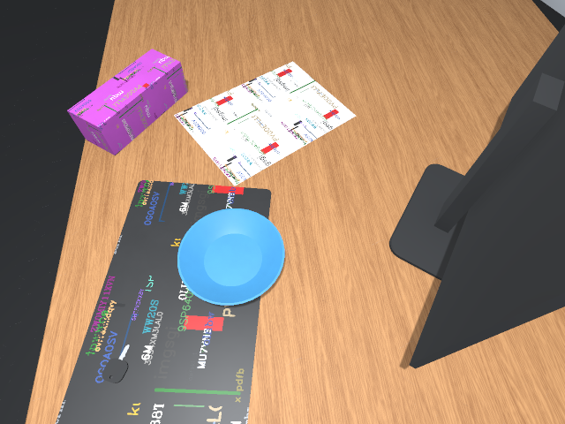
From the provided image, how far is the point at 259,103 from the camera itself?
0.74 meters

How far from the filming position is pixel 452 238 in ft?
1.88

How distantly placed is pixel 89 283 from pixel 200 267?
157mm

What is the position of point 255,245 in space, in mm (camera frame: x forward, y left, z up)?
(567, 41, -52)

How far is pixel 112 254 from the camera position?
0.56 m

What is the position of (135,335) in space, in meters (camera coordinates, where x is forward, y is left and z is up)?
(0.499, 0.197, -0.167)

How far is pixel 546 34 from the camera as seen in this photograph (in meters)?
0.90

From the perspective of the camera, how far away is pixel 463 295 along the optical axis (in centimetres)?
34.2

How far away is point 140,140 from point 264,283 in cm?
36.6

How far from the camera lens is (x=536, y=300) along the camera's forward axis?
20.6 cm

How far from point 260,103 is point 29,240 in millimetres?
1190

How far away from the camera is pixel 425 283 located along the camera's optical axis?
21.35 inches

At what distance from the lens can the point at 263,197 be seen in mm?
618

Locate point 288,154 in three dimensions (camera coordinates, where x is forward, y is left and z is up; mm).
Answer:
(670, -12, 109)

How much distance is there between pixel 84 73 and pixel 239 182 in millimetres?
1726

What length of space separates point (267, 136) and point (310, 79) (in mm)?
192

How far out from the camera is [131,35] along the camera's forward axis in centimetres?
83.8

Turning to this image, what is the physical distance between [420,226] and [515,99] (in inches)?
11.61
